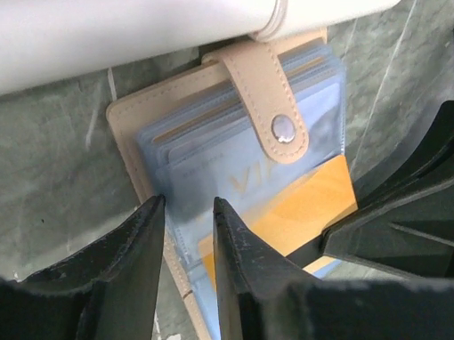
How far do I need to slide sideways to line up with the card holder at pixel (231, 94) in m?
right 0.017 metres
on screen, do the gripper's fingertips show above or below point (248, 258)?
above
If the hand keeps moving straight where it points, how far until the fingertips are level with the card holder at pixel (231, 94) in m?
0.032 metres
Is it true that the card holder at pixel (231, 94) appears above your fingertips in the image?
yes
